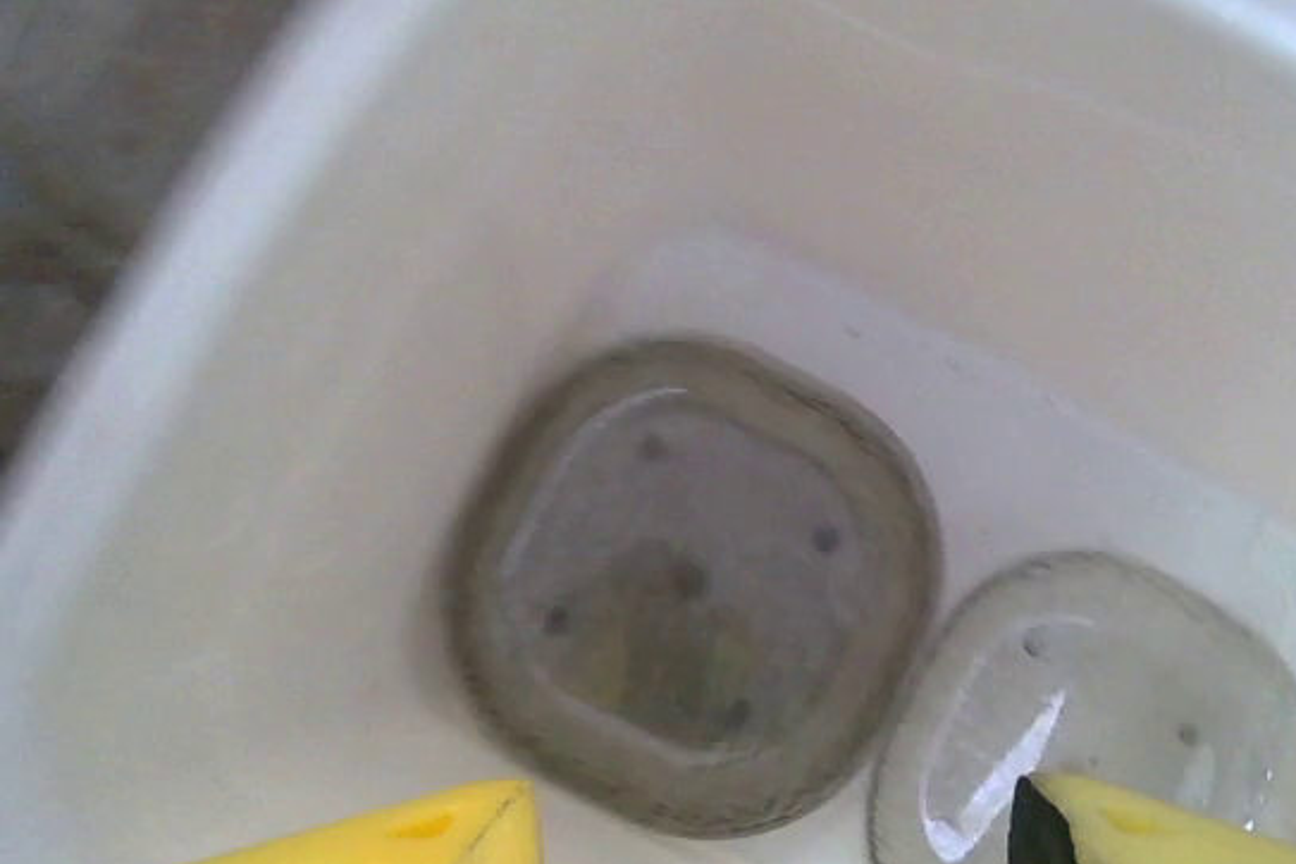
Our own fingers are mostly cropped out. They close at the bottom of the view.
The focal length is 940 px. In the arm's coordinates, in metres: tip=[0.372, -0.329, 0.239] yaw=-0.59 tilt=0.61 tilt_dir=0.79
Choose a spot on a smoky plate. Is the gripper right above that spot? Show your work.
Smoky plate: pixel (693, 581)
Where the gripper would land: (688, 685)
Error right in the picture ~ 0.002 m
Error up in the picture ~ 0.034 m
Picture right, in the arm's axes = (cos(yaw), sin(yaw)) = (cos(-0.59), sin(-0.59)) = (0.831, -0.556)
Picture up, in the arm's axes = (-sin(yaw), cos(yaw)) = (0.556, 0.831)
Move = error right * picture right + error up * picture up = 0.002 * (0.831, -0.556) + 0.034 * (0.556, 0.831) = (0.021, 0.027) m
Goal = tip + move = (0.372, -0.329) + (0.021, 0.027) = (0.393, -0.302) m
Length of the move = sqrt(0.021**2 + 0.027**2) = 0.034 m
Lined up (within 0.02 m)? 0.034 >= 0.02, so no
